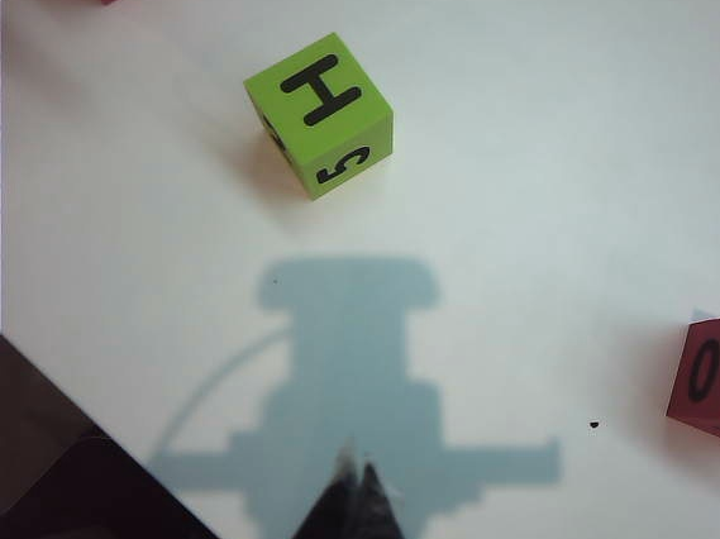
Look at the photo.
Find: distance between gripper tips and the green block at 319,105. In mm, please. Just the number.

205

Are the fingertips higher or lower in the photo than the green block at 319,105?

lower

